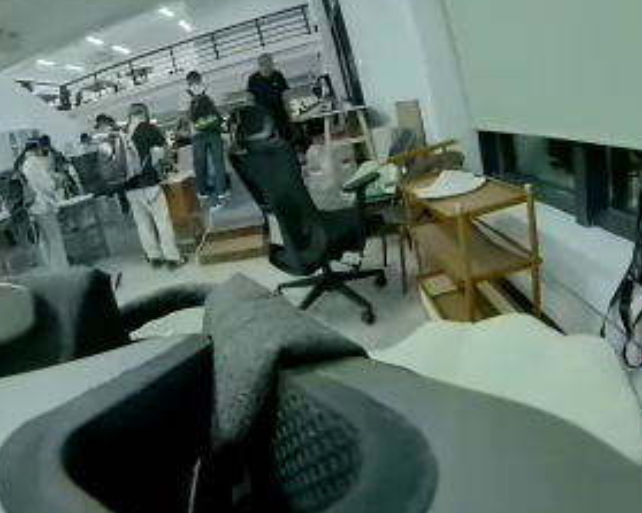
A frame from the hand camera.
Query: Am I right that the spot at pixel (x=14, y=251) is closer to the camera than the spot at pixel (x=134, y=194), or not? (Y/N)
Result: N
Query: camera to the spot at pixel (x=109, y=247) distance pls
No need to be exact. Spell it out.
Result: three hundred fifty-one centimetres
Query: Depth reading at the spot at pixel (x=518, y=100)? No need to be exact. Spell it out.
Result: one hundred forty-seven centimetres
